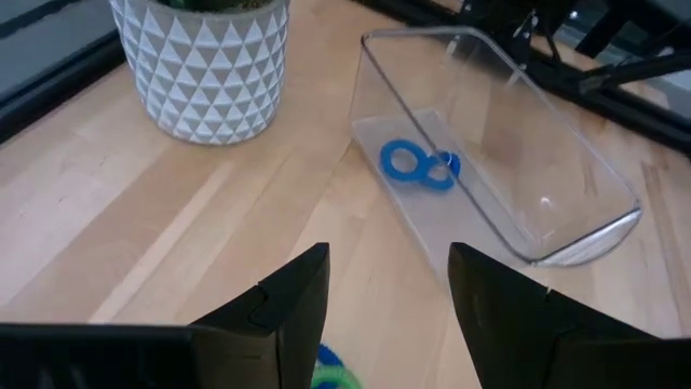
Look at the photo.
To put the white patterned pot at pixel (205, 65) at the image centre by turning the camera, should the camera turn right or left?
Left
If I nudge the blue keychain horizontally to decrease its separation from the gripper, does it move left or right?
Left
